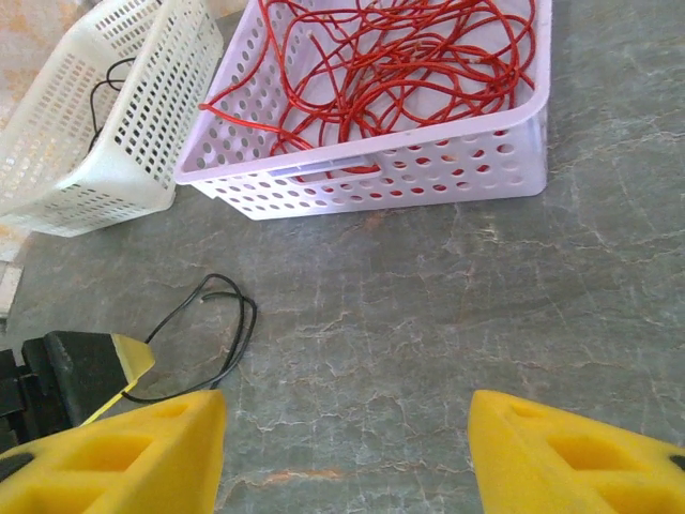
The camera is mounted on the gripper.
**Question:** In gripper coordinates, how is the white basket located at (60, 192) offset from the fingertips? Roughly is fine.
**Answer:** Move 25 cm to the left, 4 cm down and 28 cm forward.

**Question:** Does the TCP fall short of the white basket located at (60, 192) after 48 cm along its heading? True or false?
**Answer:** False

